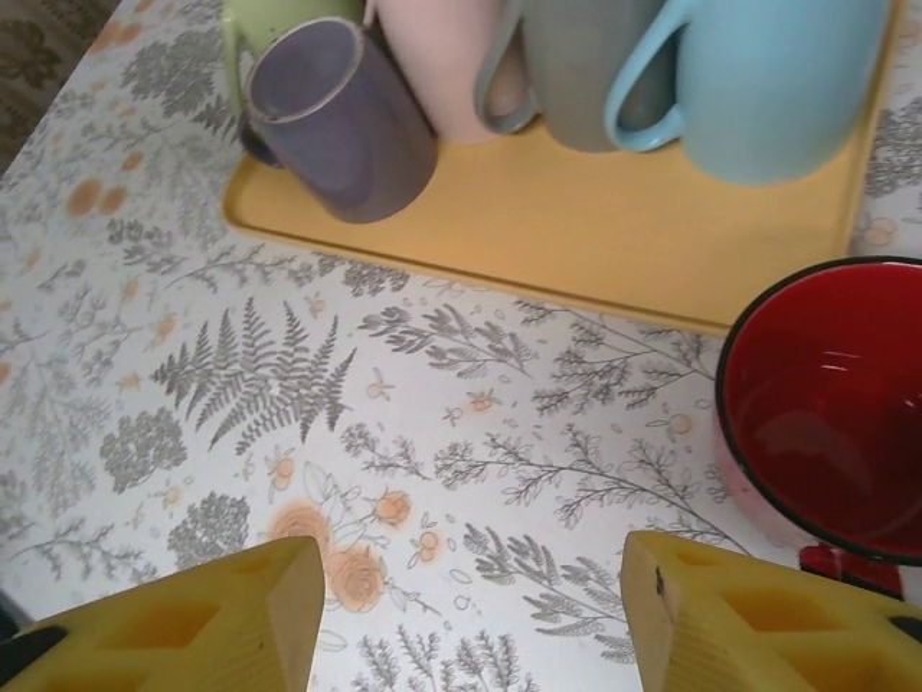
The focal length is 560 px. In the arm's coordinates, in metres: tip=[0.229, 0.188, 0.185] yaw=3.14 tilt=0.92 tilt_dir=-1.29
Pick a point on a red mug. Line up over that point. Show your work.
Red mug: at (829, 411)
Going straight down, the gripper lands at: (608, 582)
Error right in the image ~ 0.098 m
Error up in the image ~ 0.061 m
Image right, in the arm's axes = (cos(yaw), sin(yaw)) = (cos(3.14), sin(3.14)) = (-1.000, 0.002)
Image up, in the arm's axes = (-sin(yaw), cos(yaw)) = (-0.002, -1.000)
Move = error right * image right + error up * image up = 0.098 * (-1.000, 0.002) + 0.061 * (-0.002, -1.000) = (-0.098, -0.061) m
Target = tip + move = (0.229, 0.188) + (-0.098, -0.061) = (0.131, 0.127) m
Length of the move = sqrt((-0.098)**2 + (-0.061)**2) = 0.115 m
Lined up to begin with (within 0.02 m)? 0.115 >= 0.02, so no
